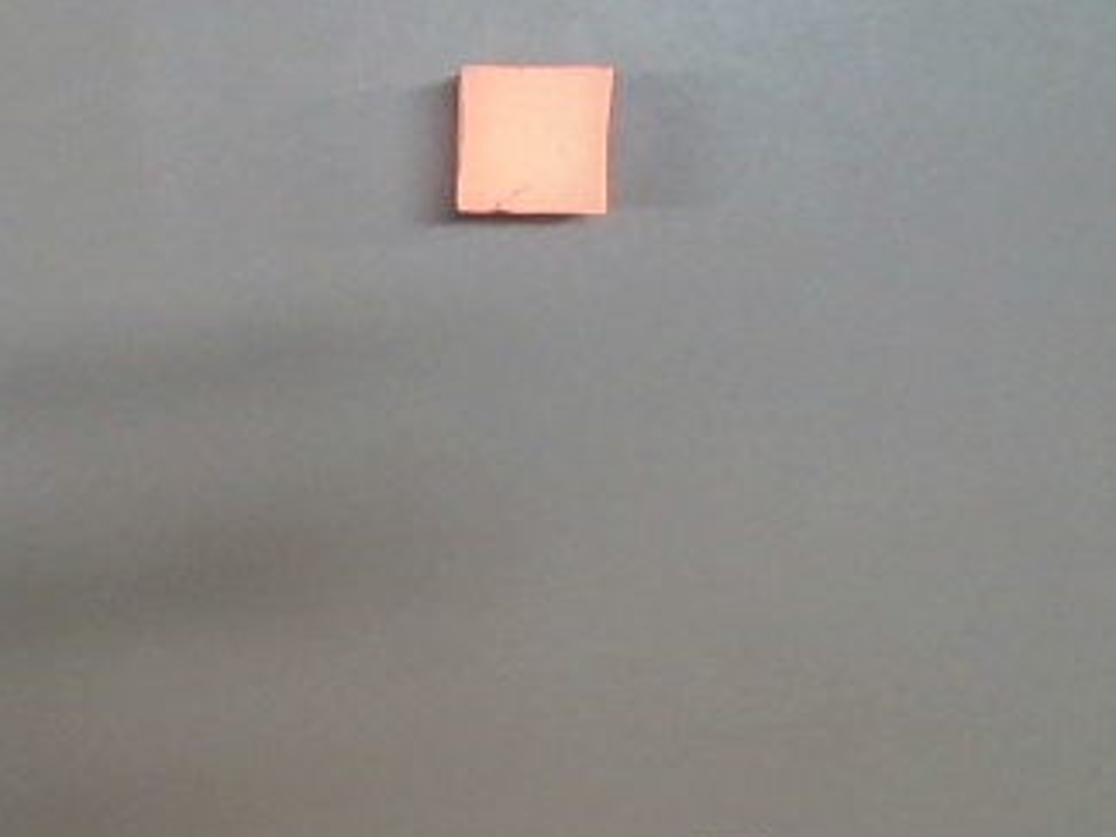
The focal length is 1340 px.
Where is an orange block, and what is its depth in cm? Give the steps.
Pixel: (535, 122)
Edge pixels: (533, 67), (533, 215)
Size in the image = 215 - 67 = 148 px
True size ~ 6.3 cm
Distance from the camera = focal length * true size / size in the image = 1340 * 6.3 / 148 = 57.0 cm
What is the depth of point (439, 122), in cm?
60.1
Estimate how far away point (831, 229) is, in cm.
60.3
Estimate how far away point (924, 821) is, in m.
0.65
